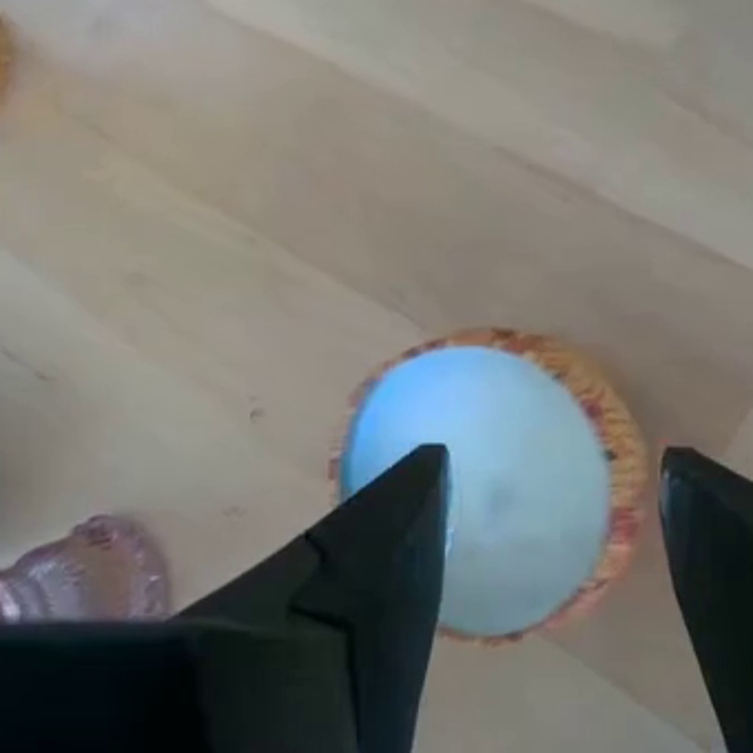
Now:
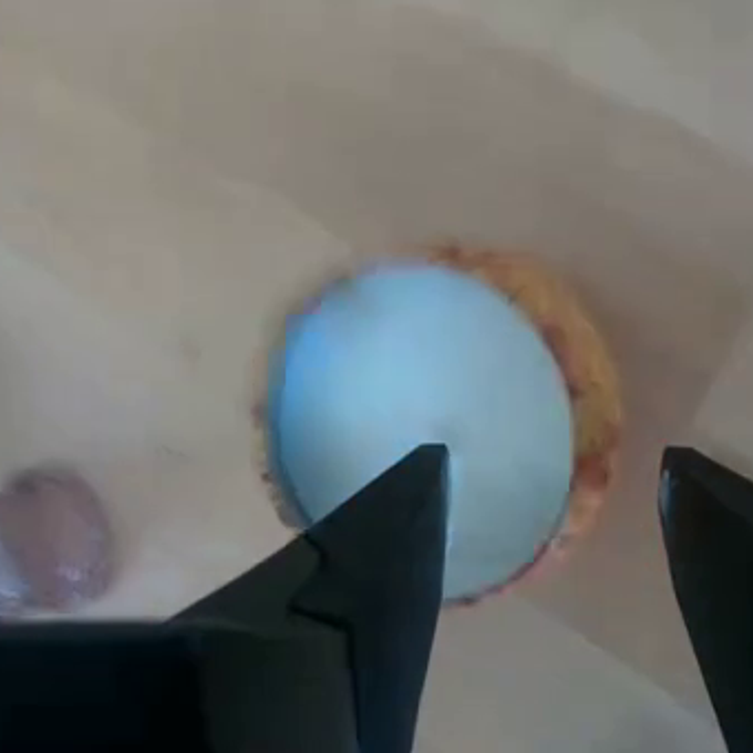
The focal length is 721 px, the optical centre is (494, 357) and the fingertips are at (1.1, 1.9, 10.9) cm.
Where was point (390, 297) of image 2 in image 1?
[454, 372]
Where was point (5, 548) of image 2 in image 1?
[74, 586]
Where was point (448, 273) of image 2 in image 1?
[504, 354]
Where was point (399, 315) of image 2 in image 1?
[468, 391]
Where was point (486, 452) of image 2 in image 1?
[533, 505]
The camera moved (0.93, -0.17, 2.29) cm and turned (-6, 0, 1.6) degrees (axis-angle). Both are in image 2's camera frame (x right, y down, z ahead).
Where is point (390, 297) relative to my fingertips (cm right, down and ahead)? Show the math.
Match in image 1: (454, 372)
Lens distortion: small
Without the rotation = (454, 372) rotated by (6, 0, -1.6) degrees = (453, 297)
Disparity in x = 453 − 390 = 63 px
Pixels from centre = 453 − 494 = -41 px
Depth = (focal length × move right − pixels from centre × move ahead) ÷ disparity = (721 × 0.93 − (-41) × 2.29) ÷ 63 = (670.53 − (-93.89)) ÷ 63 = 764.42 ÷ 63 = 12.1 cm
Right of the camera = (x − centre x) × depth ÷ focal length = (390 − 494) × 12.1 ÷ 721 = -1.7 cm
Down from the camera = (y − centre y) × depth ÷ focal length = (297 − 357) × 12.1 ÷ 721 = -1.0 cm
Offset = (right, down, depth) − fingertips = (-1.7, -1.0, 12.1) − (1.1, 1.9, 10.9) = (-2.8, -2.9, 1.2) cm
If I closed now, would that point be between the fingertips? no
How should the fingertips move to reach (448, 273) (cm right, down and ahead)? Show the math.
Match in image 1: (504, 354)
Lens distortion: small
Without the rotation = (504, 354) rotated by (6, 0, -1.6) degrees = (503, 278)
Disparity in x = 503 − 448 = 55 px
Pixels from centre = 503 − 494 = 9 px
Depth = (focal length × move right − pixels from centre × move ahead) ÷ disparity = (721 × 0.93 − 9 × 2.29) ÷ 55 = (670.53 − 20.61) ÷ 55 = 649.92 ÷ 55 = 11.8 cm
Right of the camera = (x − centre x) × depth ÷ focal length = (448 − 494) × 11.8 ÷ 721 = -0.8 cm
Down from the camera = (y − centre y) × depth ÷ focal length = (273 − 357) × 11.8 ÷ 721 = -1.4 cm
Offset = (right, down, depth) − fingertips = (-0.8, -1.4, 11.8) − (1.1, 1.9, 10.9) = (-1.9, -3.3, 0.9) cm
If I closed now, would that point be between the fingertips? no
